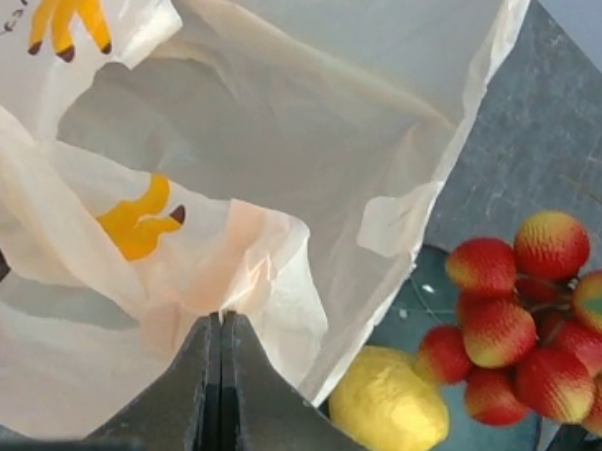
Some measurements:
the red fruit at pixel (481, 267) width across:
3.7 centimeters
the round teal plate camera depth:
50.9 centimeters
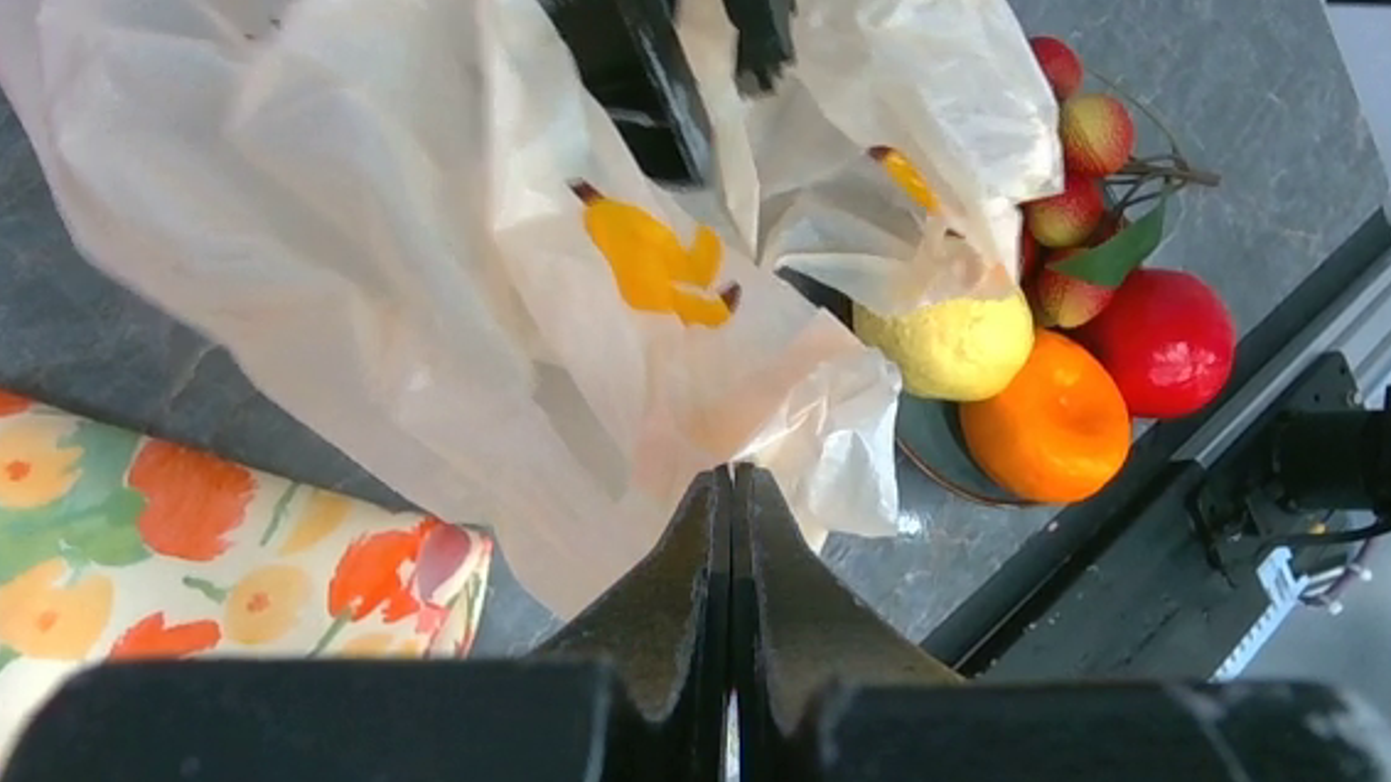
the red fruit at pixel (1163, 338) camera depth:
46.8 centimeters
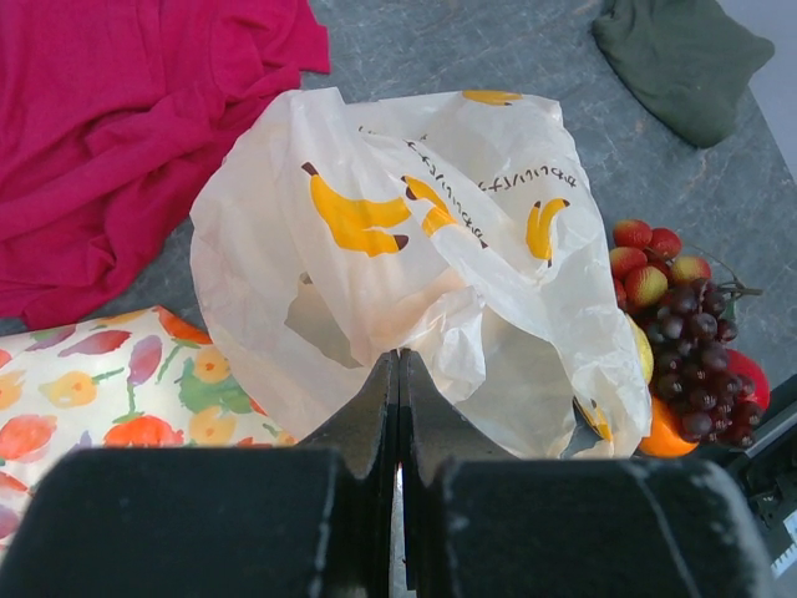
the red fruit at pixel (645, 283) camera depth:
44.7 centimeters
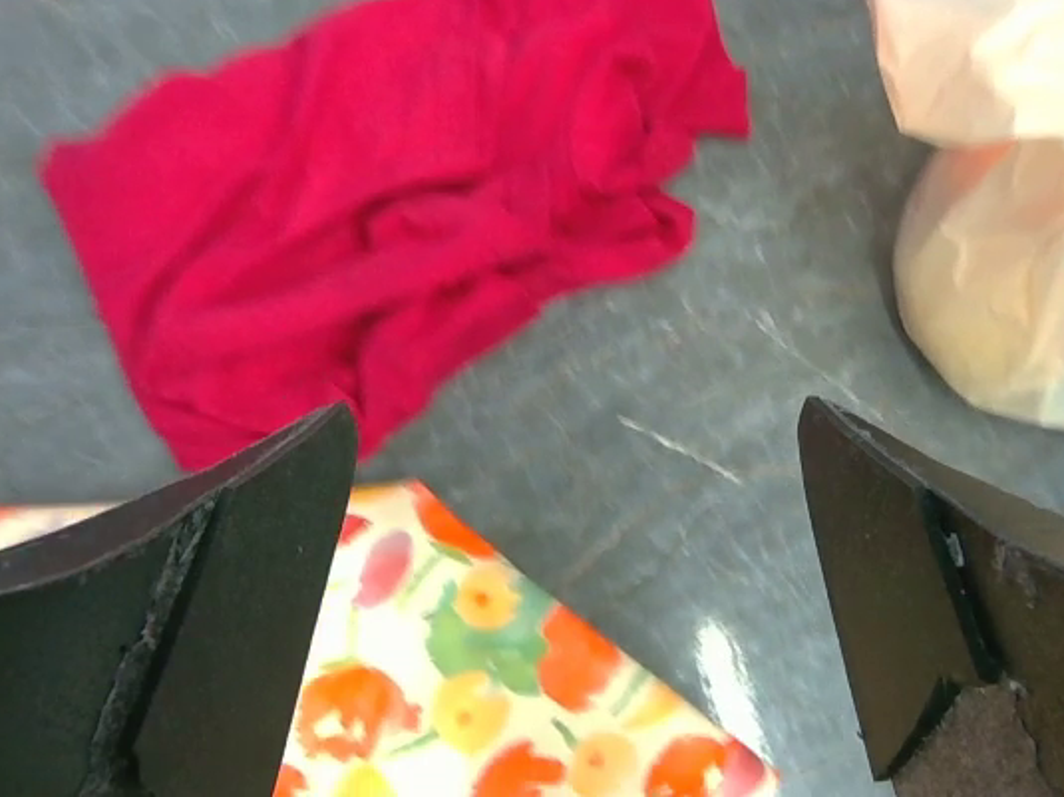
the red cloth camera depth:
37.5 centimeters
